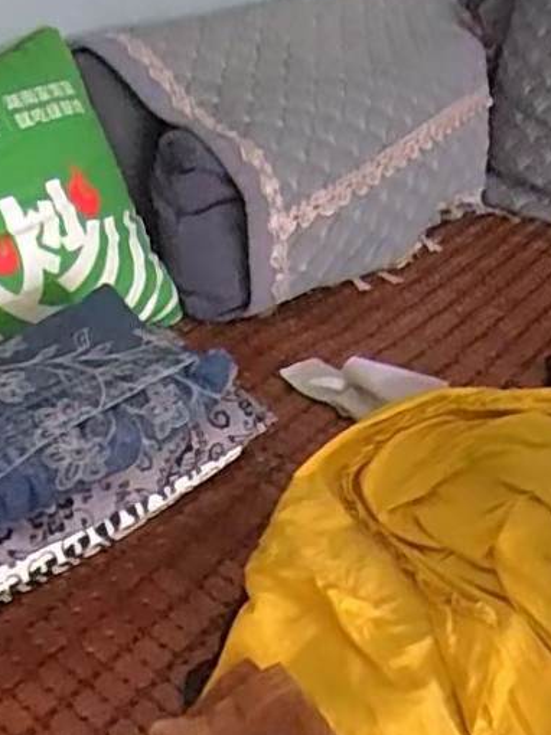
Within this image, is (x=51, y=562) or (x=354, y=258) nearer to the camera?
(x=51, y=562)

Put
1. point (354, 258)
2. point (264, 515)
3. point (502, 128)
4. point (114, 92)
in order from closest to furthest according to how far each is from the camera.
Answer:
1. point (264, 515)
2. point (114, 92)
3. point (354, 258)
4. point (502, 128)

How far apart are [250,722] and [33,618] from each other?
18.7cm

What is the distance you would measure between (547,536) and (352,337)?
0.398 m

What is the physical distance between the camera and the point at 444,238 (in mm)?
1289

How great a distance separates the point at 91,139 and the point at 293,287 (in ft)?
0.957

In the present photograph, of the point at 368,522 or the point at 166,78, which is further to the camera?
the point at 166,78

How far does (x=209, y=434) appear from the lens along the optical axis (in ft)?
2.287

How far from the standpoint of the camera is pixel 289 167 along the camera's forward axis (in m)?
0.959

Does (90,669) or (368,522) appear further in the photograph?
(368,522)

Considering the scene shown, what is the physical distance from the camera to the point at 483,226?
1.336 m

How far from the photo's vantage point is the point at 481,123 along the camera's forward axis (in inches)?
53.15

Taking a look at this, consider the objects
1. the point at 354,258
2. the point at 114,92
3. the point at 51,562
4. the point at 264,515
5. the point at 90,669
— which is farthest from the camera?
the point at 354,258

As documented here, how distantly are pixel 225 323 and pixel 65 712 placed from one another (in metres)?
0.511

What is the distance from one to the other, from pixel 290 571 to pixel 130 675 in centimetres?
12.8

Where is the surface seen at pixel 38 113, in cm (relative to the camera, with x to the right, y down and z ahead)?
(-22.9, -24.6, 80.8)

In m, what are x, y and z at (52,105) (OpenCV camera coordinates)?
(-0.219, -0.257, 0.823)

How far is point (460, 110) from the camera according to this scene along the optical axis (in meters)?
1.248

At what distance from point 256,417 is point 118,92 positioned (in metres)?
0.447

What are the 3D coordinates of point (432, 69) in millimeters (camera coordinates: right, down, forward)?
(234, -446, 1270)

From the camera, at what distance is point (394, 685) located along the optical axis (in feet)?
1.813

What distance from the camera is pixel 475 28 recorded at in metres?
1.520

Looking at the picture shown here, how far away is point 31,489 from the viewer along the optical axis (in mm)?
581
